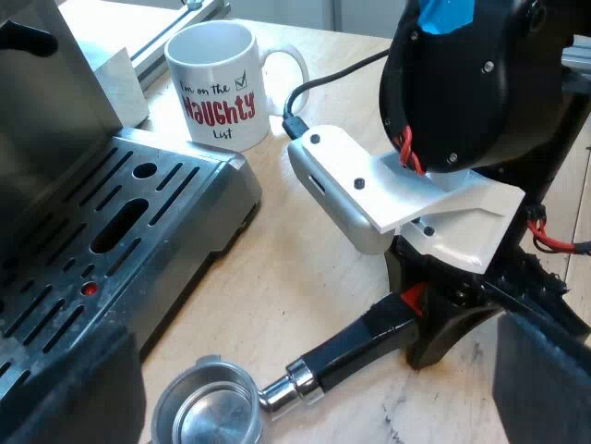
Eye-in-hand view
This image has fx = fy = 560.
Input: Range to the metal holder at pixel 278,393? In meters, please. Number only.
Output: 0.320
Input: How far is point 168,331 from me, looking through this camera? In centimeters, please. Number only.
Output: 40.3
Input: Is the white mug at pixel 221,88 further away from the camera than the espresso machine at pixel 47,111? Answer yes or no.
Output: Yes
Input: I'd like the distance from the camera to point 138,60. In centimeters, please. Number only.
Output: 62.0
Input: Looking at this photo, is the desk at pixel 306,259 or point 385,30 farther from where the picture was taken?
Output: point 385,30
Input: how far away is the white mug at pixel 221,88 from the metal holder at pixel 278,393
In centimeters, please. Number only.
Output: 27.9
